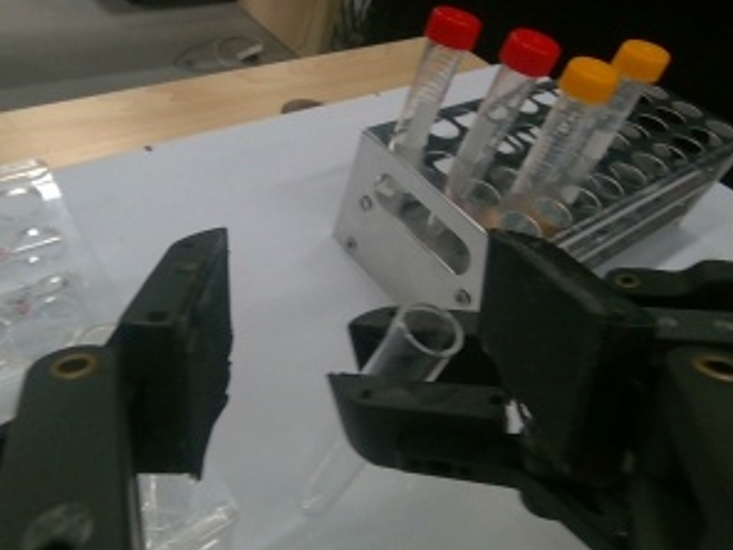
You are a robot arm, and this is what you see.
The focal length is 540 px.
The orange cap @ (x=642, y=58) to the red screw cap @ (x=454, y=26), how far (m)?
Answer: 0.095 m.
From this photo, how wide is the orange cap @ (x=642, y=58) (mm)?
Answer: 20 mm.
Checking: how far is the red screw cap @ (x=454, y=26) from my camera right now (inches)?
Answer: 8.7 in.
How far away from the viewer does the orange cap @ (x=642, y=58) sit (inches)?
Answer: 9.5 in.
